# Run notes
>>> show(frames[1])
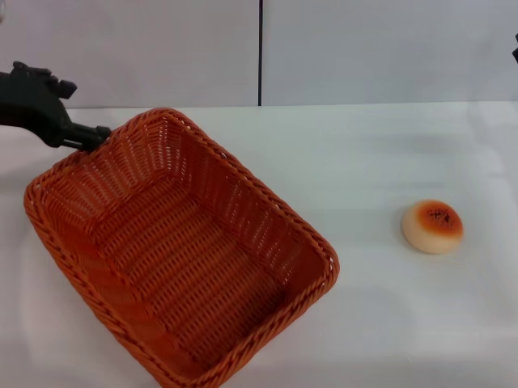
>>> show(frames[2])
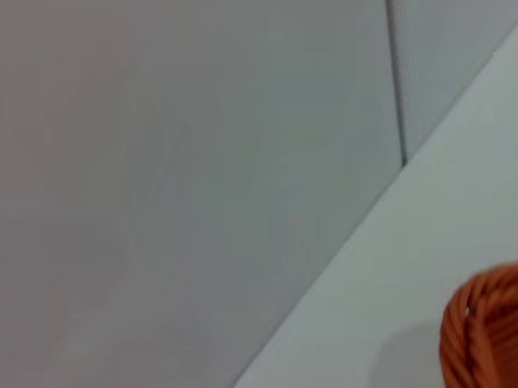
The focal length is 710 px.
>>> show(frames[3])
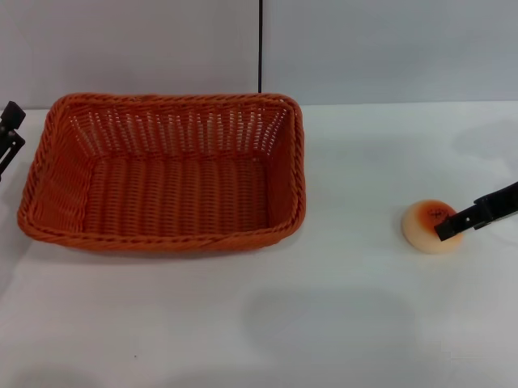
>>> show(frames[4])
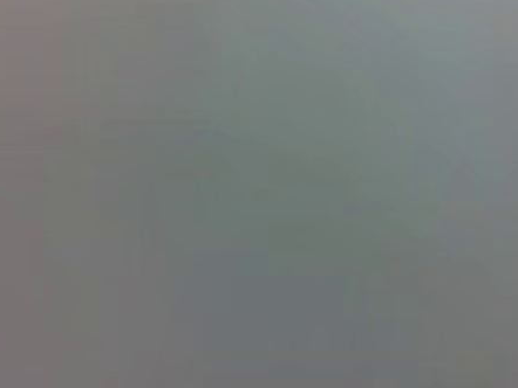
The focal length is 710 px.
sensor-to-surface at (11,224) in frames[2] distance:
21.0 centimetres.
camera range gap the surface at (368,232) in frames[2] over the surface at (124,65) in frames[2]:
20.0 centimetres.
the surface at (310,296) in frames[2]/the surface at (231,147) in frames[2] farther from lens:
The surface at (310,296) in frames[2].
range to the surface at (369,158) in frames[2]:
40.0 centimetres.
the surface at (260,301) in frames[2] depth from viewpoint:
36.2 centimetres.
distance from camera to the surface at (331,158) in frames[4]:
39.1 centimetres.
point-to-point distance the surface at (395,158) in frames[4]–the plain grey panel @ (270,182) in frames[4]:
8.0 centimetres.
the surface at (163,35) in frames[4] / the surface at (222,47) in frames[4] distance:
3.2 centimetres.
